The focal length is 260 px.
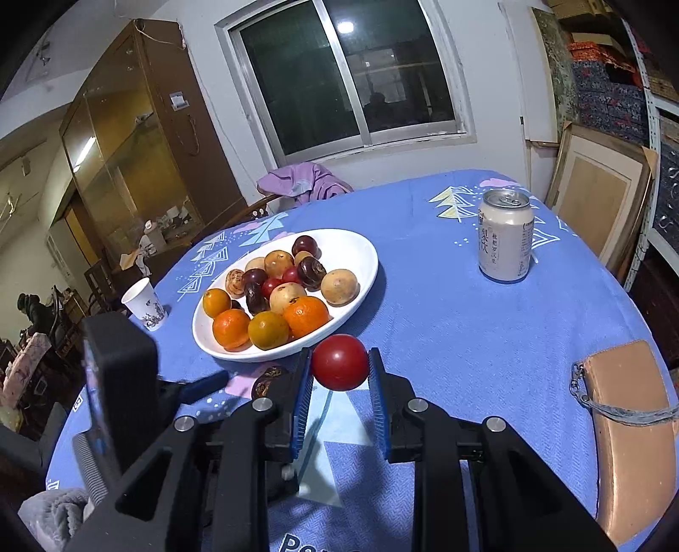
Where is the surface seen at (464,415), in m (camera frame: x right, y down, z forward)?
(0.093, 0.094, 0.164)

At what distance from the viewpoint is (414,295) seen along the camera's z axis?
11.19 inches

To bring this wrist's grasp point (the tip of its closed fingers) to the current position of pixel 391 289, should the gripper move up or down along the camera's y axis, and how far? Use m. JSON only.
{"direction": "up", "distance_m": 0.037}

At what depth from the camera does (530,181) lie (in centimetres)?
106.9

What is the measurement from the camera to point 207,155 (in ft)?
3.837

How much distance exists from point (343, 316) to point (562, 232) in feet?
1.111

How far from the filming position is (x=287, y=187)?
1138 mm

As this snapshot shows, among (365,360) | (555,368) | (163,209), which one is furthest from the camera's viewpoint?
(163,209)

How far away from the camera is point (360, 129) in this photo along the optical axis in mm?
1240

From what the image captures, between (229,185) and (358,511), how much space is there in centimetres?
161.1

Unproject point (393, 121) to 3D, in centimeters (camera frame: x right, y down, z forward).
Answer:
(28.6, -92.0, 119.5)

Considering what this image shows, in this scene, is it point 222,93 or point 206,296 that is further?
point 222,93

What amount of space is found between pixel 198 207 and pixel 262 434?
136.8 cm

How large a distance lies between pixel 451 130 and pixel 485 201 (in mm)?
1272

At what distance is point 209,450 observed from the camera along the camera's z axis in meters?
0.062

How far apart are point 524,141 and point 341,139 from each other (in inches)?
40.68

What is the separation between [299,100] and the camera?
3.979 feet

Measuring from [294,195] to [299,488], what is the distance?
1.161 meters

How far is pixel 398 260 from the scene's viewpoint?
0.343 meters

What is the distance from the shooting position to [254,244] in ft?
1.781

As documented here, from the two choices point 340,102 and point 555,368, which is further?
point 340,102

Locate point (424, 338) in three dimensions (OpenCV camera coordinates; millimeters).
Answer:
(78, 46, 236)

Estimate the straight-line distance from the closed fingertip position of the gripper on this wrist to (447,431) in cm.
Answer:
7.2

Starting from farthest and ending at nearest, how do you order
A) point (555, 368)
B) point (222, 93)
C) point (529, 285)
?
point (222, 93) > point (529, 285) > point (555, 368)

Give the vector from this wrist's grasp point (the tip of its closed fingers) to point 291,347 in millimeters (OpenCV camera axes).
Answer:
(-45, 15, 97)

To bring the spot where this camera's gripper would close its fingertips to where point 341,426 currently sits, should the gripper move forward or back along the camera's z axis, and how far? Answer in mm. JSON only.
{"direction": "forward", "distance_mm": 61}
